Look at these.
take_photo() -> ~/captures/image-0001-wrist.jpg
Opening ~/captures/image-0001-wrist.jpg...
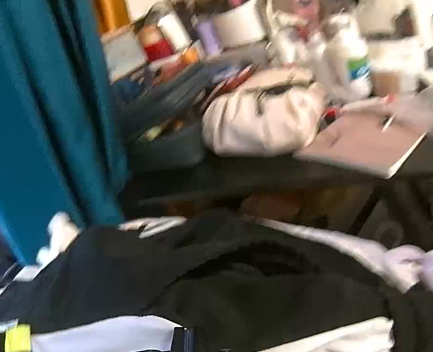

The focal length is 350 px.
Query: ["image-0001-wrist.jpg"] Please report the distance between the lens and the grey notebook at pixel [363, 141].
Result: About 54.7 centimeters
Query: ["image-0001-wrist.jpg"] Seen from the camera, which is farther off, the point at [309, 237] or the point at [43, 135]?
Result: The point at [43, 135]
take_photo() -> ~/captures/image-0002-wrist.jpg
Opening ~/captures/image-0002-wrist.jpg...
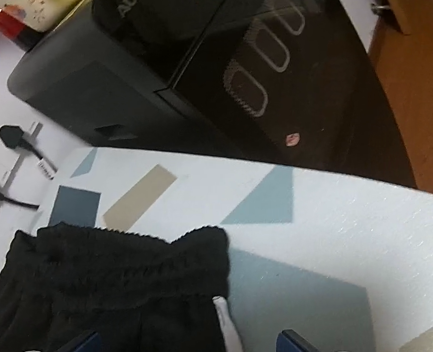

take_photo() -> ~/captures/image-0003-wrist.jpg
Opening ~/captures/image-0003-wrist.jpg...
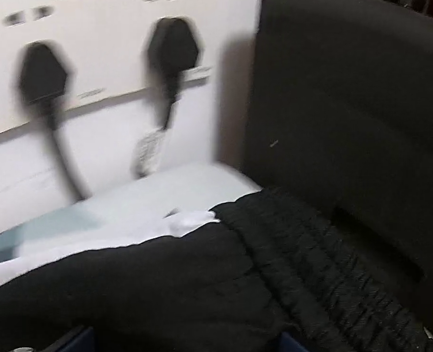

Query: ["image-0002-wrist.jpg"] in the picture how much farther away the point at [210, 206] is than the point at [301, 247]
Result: About 5.9 centimeters
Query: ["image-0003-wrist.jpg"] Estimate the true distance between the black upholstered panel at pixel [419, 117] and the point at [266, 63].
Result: About 11.4 centimeters
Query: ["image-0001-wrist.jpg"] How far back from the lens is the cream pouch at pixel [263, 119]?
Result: About 55.7 centimeters
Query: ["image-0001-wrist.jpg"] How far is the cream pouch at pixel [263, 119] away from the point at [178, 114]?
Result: About 17.5 centimeters
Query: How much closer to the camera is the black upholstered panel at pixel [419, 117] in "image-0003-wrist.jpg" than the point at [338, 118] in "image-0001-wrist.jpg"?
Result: 48.3 centimeters
